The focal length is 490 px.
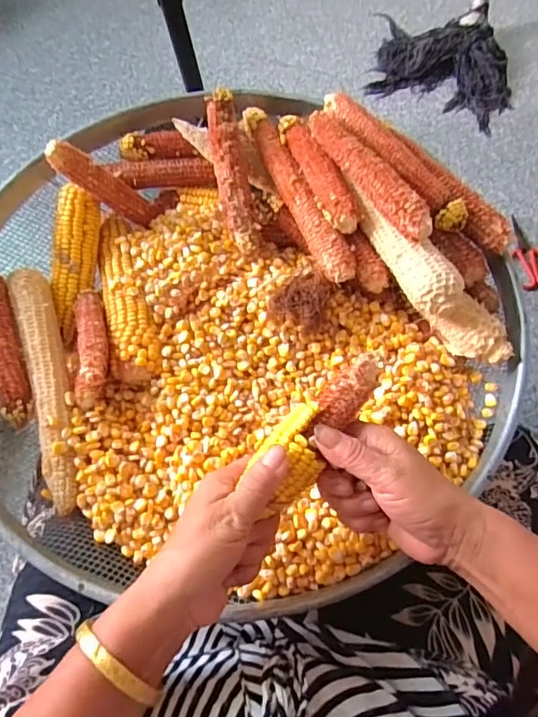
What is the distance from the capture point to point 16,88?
4.010 feet

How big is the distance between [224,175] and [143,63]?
3.179 ft

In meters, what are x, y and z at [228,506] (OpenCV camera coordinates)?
(-0.025, 0.090, 0.302)

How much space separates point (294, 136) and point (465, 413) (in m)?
0.310

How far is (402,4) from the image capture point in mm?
1278

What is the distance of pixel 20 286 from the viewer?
462mm

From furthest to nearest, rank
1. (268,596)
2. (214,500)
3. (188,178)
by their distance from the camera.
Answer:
1. (188,178)
2. (268,596)
3. (214,500)

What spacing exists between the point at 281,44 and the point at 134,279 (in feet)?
3.455

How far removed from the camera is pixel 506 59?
1.140 metres

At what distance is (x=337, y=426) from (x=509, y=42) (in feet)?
4.238

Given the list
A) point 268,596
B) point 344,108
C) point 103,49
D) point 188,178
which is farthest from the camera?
point 103,49

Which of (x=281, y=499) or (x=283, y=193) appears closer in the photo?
(x=281, y=499)

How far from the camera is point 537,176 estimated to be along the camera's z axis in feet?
3.374

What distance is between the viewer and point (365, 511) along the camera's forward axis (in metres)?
0.330

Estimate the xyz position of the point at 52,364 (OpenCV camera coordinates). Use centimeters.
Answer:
(-19.3, 0.6, 44.1)

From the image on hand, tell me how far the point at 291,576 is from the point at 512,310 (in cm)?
29.4

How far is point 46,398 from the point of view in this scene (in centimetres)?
42.6

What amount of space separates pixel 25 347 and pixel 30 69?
3.761ft

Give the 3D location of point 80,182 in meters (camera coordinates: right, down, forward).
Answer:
(-0.179, -0.167, 0.466)

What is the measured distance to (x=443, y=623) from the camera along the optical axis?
1.262 feet

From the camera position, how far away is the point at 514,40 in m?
1.186

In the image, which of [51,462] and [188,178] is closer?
[51,462]

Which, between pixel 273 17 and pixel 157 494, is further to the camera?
pixel 273 17
